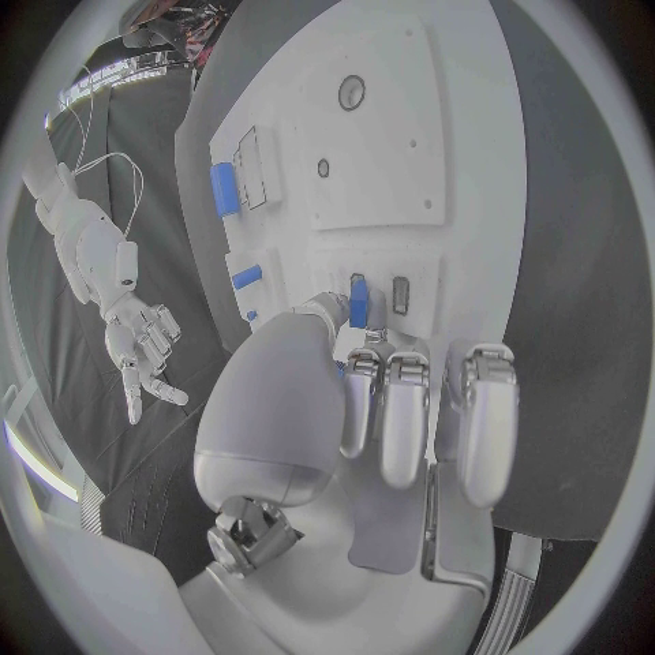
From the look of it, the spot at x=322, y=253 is 149 mm from the camera.
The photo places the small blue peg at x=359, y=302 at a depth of 119 mm.
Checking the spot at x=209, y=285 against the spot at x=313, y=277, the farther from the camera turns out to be the spot at x=209, y=285.
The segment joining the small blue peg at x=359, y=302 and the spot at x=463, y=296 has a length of 67 mm.
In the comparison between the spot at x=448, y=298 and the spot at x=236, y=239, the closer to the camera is the spot at x=448, y=298.
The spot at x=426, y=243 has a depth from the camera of 100 mm.
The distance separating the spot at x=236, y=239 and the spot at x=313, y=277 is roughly 161 mm.
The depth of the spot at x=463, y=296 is 97 mm.
